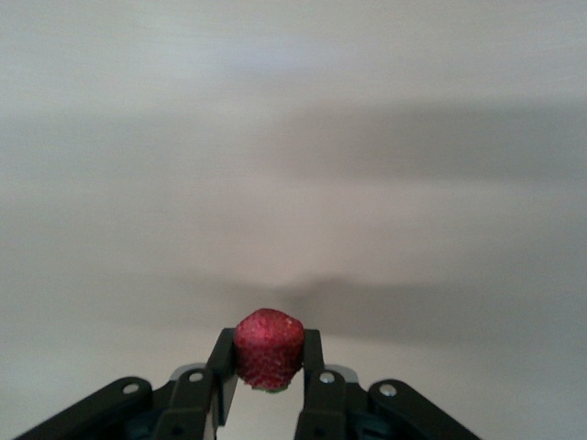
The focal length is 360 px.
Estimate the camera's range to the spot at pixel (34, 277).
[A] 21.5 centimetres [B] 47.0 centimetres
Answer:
A
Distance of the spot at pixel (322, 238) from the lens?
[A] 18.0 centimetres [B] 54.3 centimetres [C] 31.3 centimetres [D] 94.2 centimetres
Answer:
A
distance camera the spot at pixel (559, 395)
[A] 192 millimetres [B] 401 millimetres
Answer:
A
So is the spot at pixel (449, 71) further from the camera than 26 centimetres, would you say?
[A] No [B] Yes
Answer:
A
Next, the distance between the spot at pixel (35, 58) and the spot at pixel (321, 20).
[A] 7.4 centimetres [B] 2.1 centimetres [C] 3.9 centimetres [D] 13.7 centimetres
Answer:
D
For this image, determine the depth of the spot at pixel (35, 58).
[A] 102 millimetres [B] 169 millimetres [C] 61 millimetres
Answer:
B
